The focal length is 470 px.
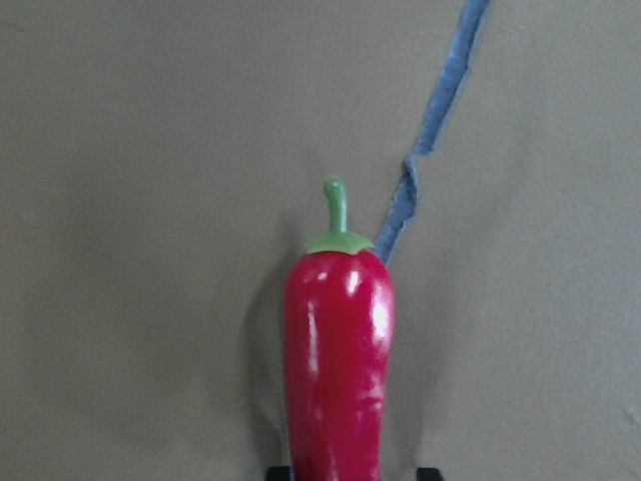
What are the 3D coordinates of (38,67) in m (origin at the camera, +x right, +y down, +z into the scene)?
(-0.093, -0.058, 0.153)

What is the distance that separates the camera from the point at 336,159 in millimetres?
161

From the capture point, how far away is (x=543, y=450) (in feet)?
0.56

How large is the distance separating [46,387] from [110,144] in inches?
3.30

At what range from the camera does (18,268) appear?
0.504ft

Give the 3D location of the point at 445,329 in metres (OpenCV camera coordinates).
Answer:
(0.044, 0.030, 0.165)

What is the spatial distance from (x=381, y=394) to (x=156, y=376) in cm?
7.6

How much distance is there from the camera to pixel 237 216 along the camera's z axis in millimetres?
158

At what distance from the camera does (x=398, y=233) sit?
163 mm

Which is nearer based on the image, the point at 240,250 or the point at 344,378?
the point at 344,378

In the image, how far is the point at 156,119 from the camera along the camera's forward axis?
15.6 cm

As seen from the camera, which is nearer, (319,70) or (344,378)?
(344,378)

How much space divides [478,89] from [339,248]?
0.256ft

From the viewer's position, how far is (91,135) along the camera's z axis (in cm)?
15.5

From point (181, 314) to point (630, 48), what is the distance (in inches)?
7.33

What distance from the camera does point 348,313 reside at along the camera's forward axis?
0.442ft

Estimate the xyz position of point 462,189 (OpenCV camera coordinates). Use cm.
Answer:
(5.0, -1.9, 16.4)

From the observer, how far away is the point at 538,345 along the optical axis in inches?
6.61

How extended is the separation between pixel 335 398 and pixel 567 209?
107 millimetres

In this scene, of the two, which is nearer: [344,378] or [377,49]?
[344,378]

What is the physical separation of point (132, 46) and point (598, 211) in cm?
17.3
